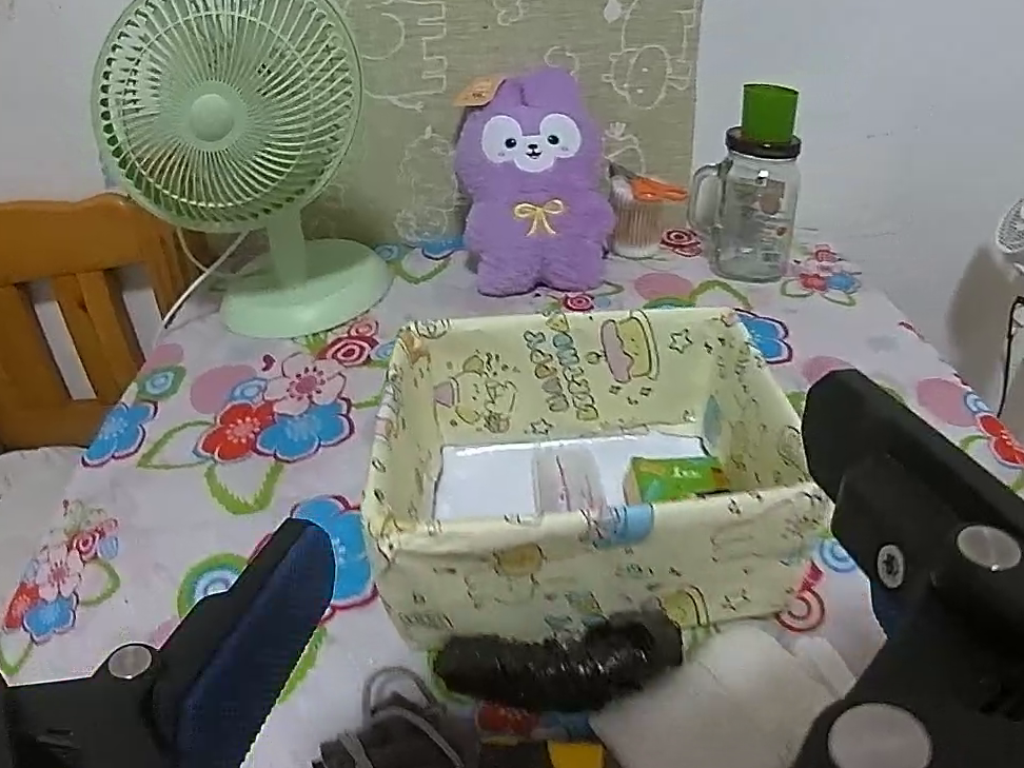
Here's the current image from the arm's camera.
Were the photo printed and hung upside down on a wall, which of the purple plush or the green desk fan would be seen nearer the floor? The green desk fan
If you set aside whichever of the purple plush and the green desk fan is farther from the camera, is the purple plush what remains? No
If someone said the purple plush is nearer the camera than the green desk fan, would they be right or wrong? Wrong
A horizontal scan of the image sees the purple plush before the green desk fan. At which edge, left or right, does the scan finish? Left
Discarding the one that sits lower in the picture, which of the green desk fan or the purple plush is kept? The green desk fan
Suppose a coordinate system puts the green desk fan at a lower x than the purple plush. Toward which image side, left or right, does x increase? Right
